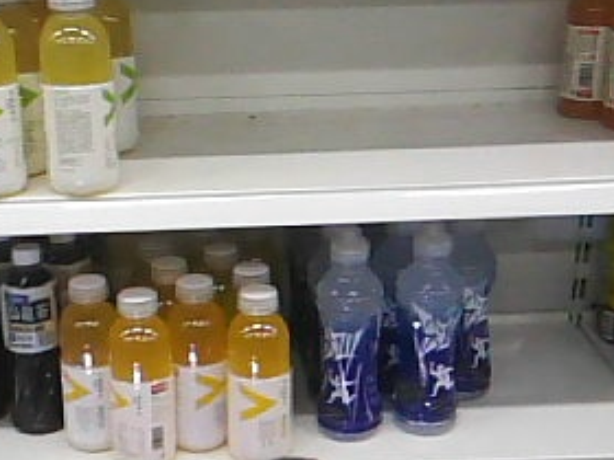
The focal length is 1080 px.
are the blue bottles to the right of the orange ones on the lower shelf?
yes, they are
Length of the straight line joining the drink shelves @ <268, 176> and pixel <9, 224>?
25.3 centimetres.
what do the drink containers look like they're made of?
clear plastic
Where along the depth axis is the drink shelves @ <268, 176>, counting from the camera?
106.8 centimetres.
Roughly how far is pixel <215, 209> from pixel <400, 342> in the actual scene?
28.6 centimetres.
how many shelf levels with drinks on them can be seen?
two
